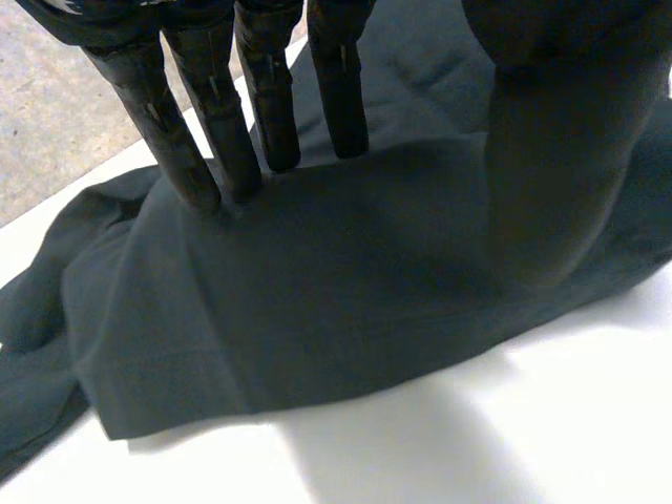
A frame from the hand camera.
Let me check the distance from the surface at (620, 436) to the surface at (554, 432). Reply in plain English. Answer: Just about 2.7 centimeters.
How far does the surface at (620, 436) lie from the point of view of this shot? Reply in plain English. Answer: The depth is 18.6 centimeters.
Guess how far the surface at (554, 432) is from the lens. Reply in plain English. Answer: Depth: 19.1 centimeters.
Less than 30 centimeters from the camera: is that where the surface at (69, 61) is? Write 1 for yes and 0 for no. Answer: 0
